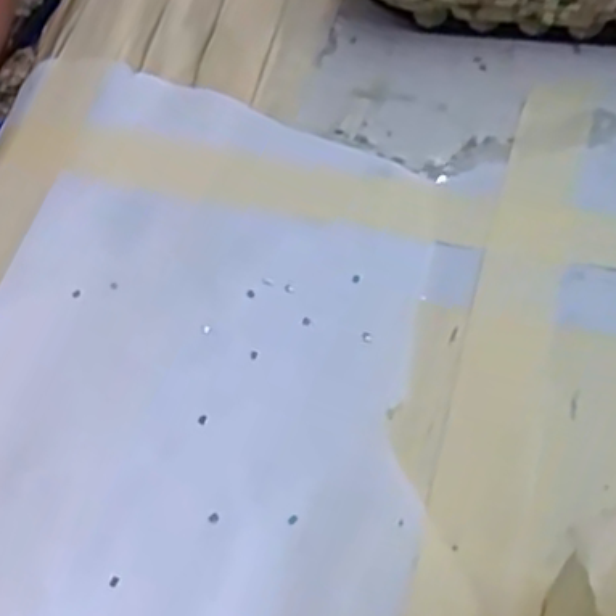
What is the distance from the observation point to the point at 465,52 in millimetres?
238

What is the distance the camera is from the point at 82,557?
0.499 feet

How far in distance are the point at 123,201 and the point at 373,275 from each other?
5.5cm

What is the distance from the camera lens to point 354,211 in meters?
0.202

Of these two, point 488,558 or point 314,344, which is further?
point 314,344

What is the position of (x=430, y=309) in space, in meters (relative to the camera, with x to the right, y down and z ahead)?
(0.023, 0.001, 0.186)

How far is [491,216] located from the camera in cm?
20.3

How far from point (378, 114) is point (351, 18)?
35 millimetres

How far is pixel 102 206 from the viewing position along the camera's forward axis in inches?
7.86

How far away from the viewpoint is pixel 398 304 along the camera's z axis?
18.7 cm

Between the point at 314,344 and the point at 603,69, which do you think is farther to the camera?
the point at 603,69

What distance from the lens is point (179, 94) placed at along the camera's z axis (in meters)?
0.220

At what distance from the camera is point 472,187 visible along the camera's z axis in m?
0.210

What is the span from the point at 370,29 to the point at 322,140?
4.1cm

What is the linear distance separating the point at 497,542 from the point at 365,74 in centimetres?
12.1

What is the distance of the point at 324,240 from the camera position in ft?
0.645

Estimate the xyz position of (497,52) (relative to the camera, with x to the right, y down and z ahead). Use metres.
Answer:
(0.045, -0.061, 0.238)

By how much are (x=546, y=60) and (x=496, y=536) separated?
12.7 centimetres

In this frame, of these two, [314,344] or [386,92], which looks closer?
[314,344]

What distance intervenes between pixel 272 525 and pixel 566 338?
0.068 m

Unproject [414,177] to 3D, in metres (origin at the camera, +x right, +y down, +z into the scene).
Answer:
(0.022, -0.028, 0.210)

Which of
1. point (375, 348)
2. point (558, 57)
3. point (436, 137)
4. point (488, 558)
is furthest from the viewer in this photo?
point (558, 57)

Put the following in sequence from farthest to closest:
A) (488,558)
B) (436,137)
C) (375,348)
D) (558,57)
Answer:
(558,57) → (436,137) → (375,348) → (488,558)
